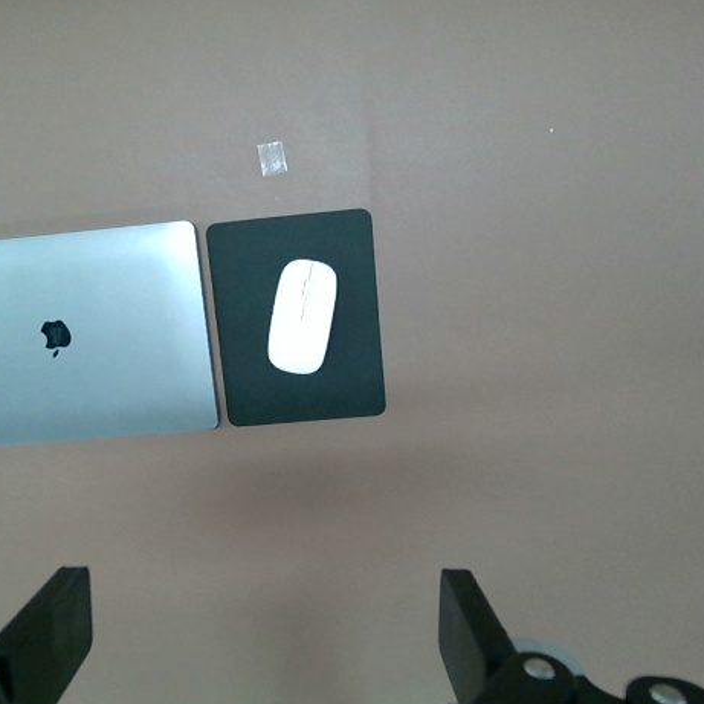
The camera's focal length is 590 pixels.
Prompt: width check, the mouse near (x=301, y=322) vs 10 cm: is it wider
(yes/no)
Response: no

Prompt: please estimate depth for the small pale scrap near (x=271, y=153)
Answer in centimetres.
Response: 56.5 cm

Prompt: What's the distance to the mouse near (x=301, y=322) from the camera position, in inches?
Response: 23.1 in

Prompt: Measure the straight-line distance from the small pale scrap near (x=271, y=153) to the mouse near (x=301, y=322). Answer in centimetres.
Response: 16.5 cm

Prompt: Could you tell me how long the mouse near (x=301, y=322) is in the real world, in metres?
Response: 0.115 m

